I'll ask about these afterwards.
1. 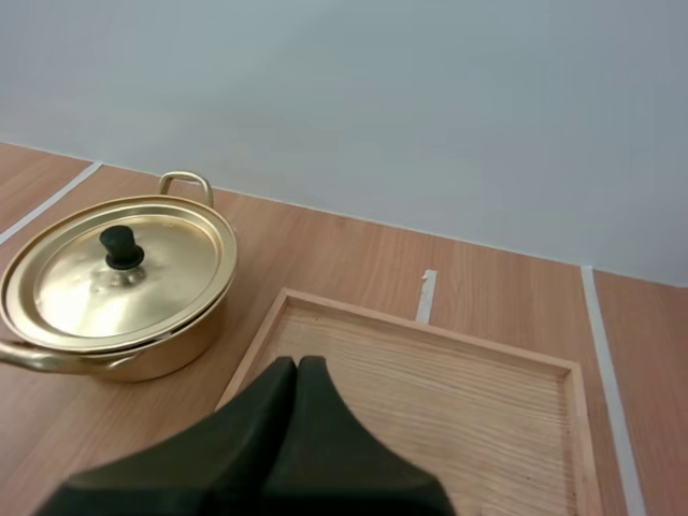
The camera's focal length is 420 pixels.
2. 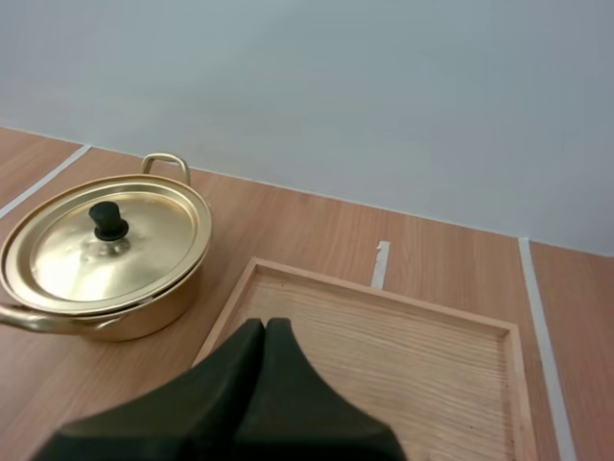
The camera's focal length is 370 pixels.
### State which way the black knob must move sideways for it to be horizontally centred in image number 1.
right

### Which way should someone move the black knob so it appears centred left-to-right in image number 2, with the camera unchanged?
right

